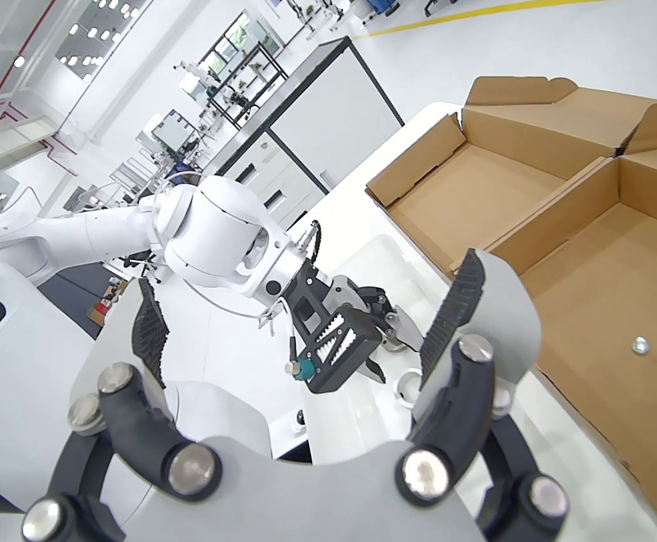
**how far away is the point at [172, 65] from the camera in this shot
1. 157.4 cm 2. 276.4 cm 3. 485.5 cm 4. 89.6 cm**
3. 485.5 cm

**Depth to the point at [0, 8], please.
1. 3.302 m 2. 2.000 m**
1. 3.302 m

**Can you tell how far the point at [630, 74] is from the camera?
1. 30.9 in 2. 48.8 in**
2. 48.8 in

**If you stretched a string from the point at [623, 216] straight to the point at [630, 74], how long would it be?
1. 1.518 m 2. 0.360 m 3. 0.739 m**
1. 1.518 m

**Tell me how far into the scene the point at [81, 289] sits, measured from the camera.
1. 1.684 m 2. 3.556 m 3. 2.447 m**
2. 3.556 m

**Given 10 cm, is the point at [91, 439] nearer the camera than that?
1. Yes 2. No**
1. Yes

